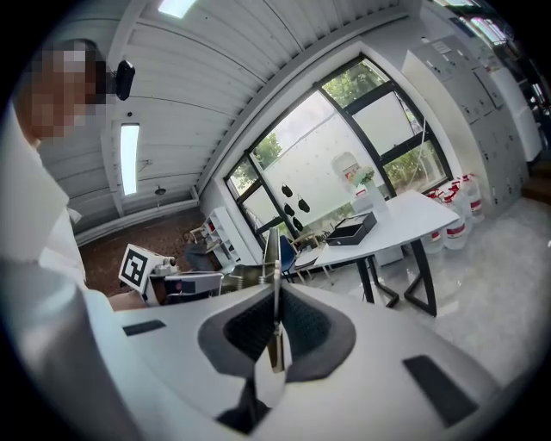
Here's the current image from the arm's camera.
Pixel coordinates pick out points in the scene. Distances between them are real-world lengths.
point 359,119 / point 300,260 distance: 85.8 in
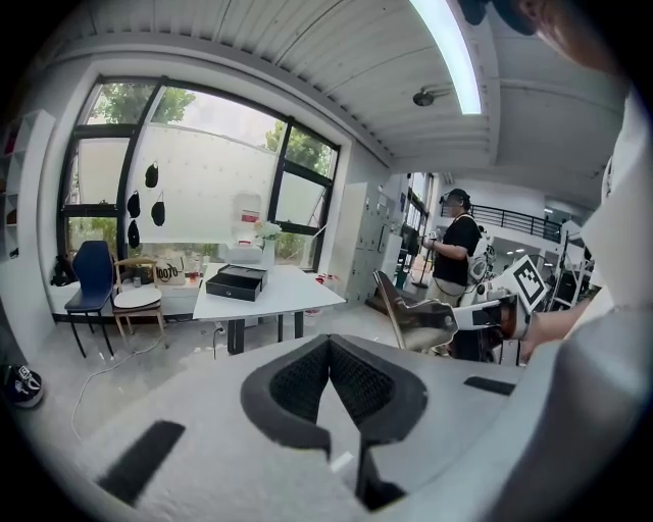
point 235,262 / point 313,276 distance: 55.6 in
